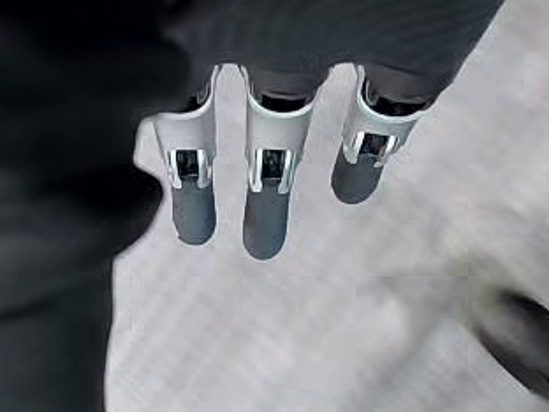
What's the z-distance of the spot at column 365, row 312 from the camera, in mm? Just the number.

568

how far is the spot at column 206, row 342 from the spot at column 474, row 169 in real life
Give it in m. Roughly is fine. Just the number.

0.35

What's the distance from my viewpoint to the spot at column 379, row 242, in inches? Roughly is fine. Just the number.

23

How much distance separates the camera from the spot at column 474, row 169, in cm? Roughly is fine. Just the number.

58

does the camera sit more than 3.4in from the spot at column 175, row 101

No.

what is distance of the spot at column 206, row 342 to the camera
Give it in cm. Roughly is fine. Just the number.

61

